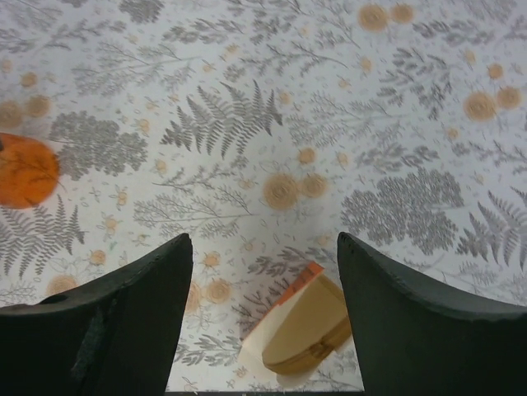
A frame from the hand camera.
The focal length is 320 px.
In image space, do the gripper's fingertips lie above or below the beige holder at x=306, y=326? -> above
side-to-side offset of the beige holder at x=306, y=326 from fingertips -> 41 mm right
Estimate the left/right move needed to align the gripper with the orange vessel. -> 296 mm left
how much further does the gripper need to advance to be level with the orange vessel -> around 208 mm
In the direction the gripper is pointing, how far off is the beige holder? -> around 29 mm
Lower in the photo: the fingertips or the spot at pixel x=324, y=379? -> the spot at pixel x=324, y=379
